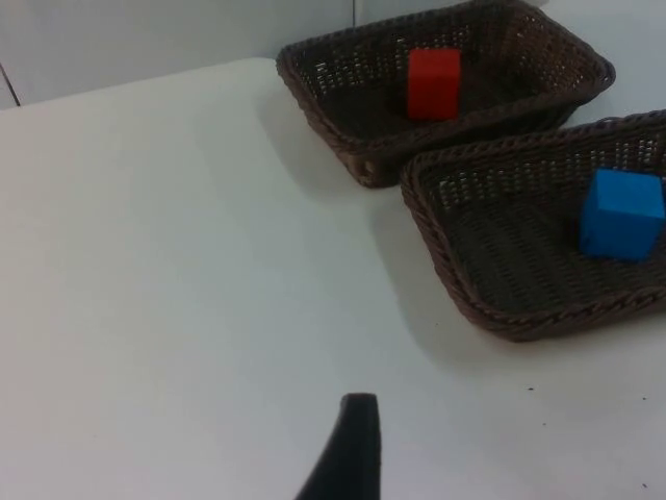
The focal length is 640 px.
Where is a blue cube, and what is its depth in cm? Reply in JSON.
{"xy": [621, 214], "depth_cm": 48.4}
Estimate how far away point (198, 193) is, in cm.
60.6
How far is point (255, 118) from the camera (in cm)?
68.5
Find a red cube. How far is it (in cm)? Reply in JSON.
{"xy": [433, 82], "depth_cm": 60.7}
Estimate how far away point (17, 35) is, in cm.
65.5
